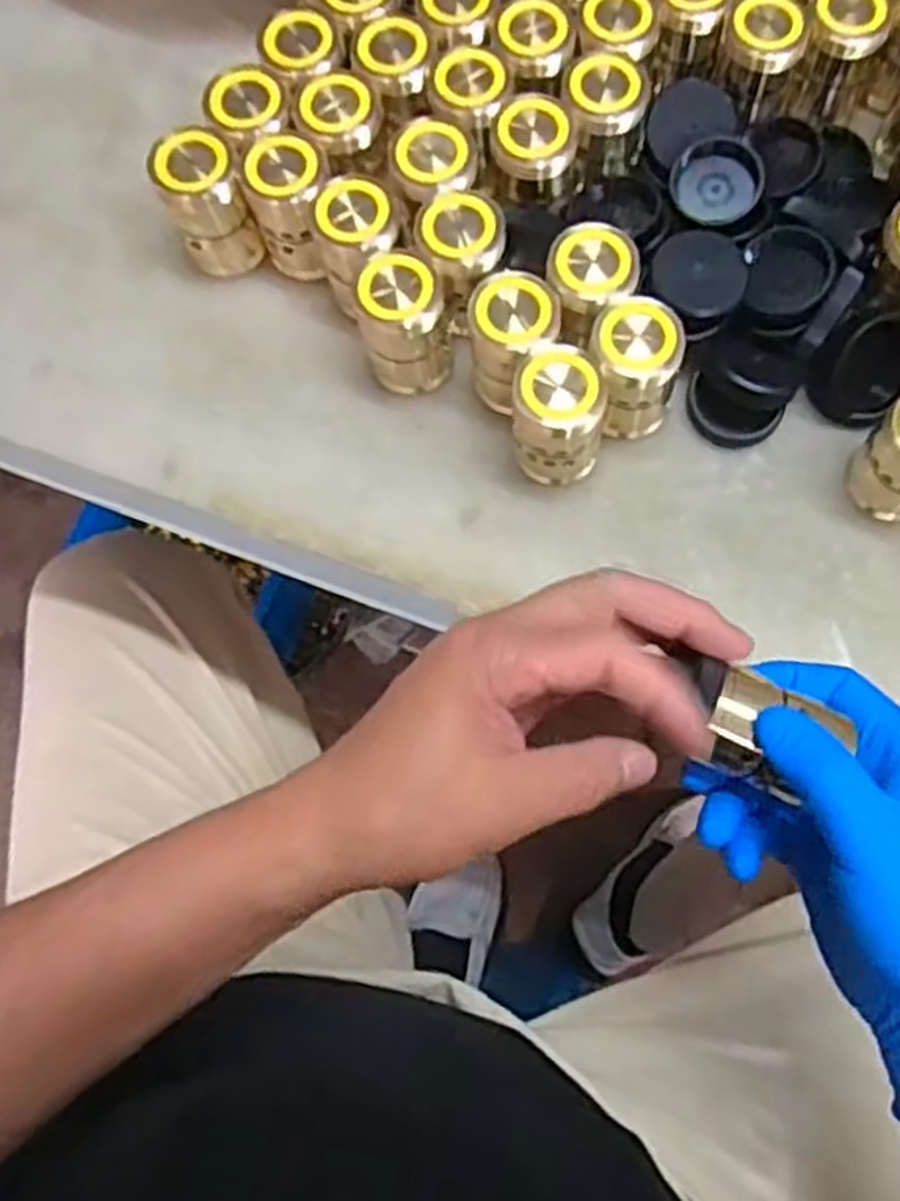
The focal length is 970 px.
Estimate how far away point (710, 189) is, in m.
0.456
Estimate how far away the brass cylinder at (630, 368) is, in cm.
42.8
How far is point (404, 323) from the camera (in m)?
0.416
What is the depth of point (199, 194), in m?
0.431
